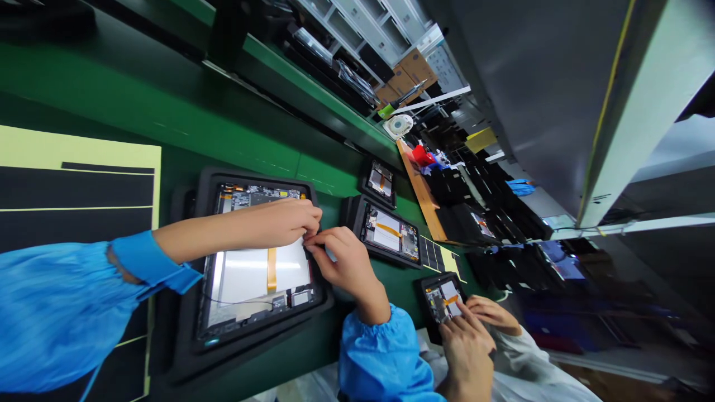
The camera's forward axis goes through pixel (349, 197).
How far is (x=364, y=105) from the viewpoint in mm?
860

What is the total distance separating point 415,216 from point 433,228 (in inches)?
3.47

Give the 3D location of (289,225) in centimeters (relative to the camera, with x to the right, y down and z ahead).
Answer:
(-6.6, 4.1, 19.1)

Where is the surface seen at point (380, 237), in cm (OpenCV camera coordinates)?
(6.7, 11.5, 37.7)

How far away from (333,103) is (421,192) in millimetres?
608

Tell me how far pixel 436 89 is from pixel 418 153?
387.1cm

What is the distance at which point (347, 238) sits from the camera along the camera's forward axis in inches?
9.59

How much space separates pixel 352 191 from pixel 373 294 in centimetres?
30.5

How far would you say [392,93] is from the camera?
259.8 cm

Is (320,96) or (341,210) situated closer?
(341,210)

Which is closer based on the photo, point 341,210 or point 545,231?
point 341,210

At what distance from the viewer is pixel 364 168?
571 mm

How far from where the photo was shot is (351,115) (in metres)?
0.78

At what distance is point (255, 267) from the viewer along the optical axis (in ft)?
0.65

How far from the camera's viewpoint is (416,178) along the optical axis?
0.80 meters

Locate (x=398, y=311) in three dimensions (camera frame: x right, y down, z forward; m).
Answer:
(0.072, 0.223, 0.255)

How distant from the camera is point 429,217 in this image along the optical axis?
68.4 cm

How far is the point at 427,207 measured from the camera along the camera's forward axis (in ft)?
2.31

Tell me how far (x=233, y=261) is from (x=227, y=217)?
7.3 cm

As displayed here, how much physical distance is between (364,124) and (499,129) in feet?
2.33
